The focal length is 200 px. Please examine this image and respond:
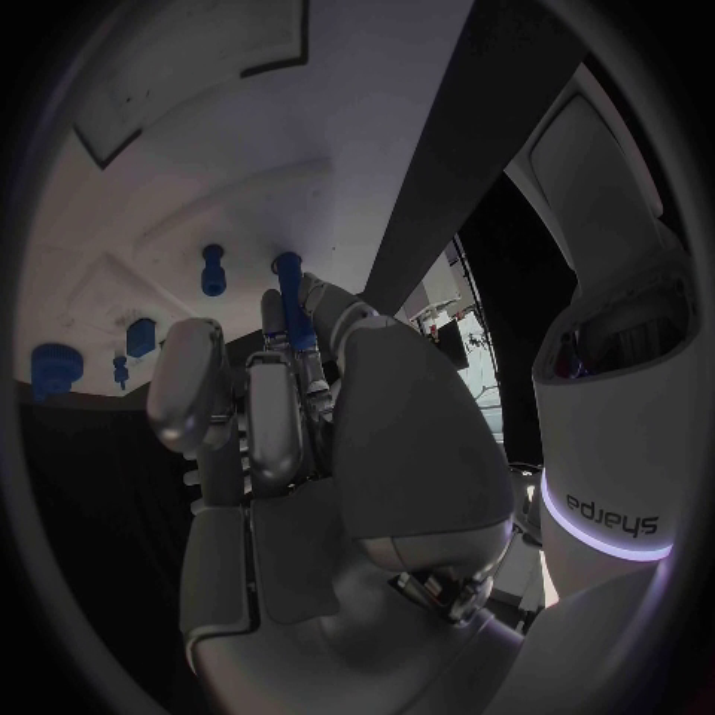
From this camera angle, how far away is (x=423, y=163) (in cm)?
10.0

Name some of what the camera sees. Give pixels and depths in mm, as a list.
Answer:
- slim blue peg (291,298): 128 mm

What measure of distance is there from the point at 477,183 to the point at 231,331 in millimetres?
266

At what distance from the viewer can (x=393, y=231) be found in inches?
6.36

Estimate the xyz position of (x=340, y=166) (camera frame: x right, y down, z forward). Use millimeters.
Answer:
(-6, -79, 86)

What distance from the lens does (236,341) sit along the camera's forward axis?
23.1 cm

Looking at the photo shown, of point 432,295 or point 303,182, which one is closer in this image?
point 303,182

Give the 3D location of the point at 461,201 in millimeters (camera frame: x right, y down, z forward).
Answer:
(98, -112, 145)

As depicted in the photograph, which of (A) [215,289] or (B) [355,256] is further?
(B) [355,256]

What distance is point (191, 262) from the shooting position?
9.0 cm

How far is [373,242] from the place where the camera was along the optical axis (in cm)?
16.3

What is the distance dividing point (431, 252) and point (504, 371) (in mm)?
1057

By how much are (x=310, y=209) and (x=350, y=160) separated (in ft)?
0.104

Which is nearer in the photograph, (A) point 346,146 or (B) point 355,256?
(A) point 346,146

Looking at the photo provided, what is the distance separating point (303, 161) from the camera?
76 millimetres

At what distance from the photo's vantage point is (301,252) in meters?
0.133

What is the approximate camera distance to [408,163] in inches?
3.86

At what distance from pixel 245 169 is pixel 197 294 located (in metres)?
0.088
